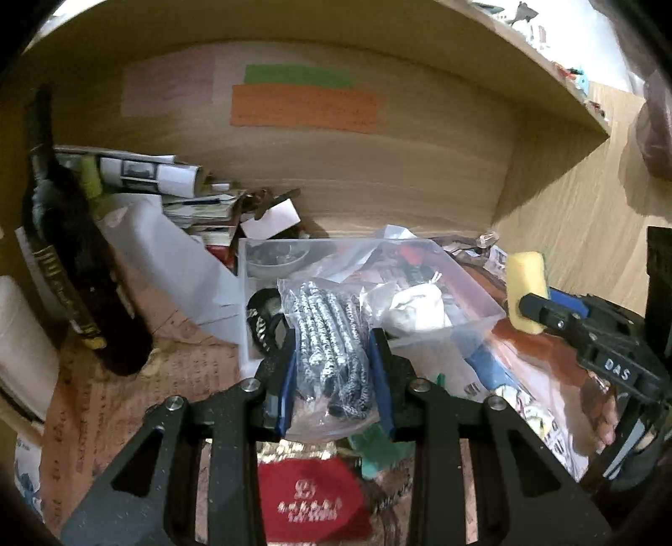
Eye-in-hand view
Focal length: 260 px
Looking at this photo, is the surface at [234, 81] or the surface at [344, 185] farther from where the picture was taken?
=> the surface at [344, 185]
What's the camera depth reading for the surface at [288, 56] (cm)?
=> 25.1 centimetres
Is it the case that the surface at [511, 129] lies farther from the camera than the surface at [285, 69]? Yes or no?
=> yes
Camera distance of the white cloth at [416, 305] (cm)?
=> 26.2 centimetres
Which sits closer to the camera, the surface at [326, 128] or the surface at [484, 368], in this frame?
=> the surface at [484, 368]
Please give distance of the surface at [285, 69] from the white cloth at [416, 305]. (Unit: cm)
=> 34.3 centimetres
